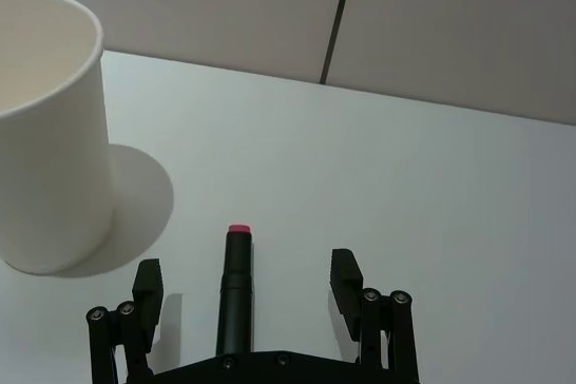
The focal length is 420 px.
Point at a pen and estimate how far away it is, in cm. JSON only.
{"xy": [238, 265], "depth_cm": 20.7}
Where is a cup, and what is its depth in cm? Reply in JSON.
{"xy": [19, 134], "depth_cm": 15.0}
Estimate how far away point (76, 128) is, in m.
0.169
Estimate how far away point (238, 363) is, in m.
0.107
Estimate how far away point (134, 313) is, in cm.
14.2
